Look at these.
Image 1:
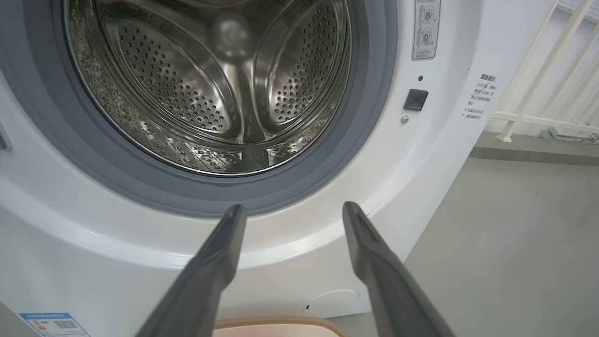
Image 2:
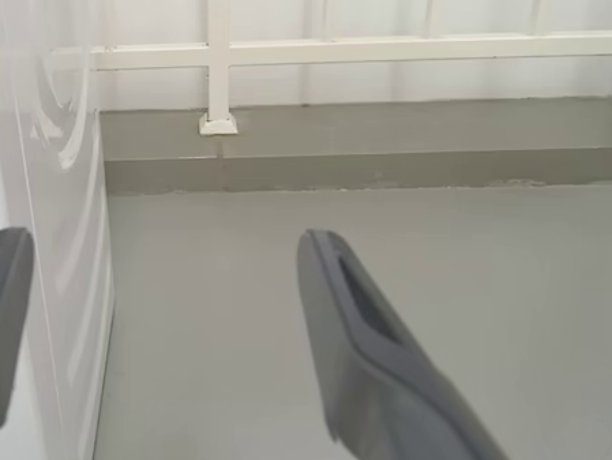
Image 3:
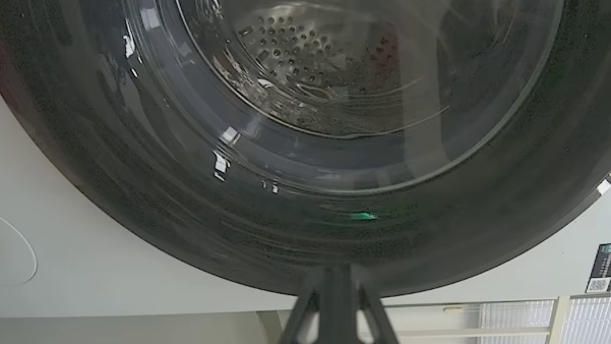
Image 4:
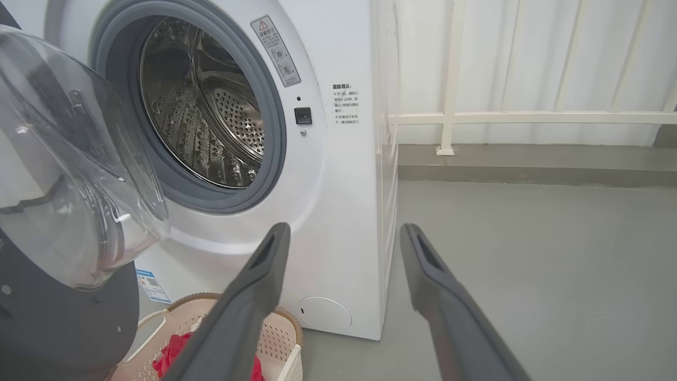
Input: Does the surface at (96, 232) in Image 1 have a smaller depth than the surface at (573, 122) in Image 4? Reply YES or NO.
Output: YES
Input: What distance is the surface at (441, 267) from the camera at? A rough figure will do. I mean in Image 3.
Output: 0.43 m
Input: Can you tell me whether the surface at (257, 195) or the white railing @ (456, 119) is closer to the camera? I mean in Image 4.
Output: the surface at (257, 195)
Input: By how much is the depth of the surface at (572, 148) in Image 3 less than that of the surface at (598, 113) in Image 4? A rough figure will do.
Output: 0.69 m
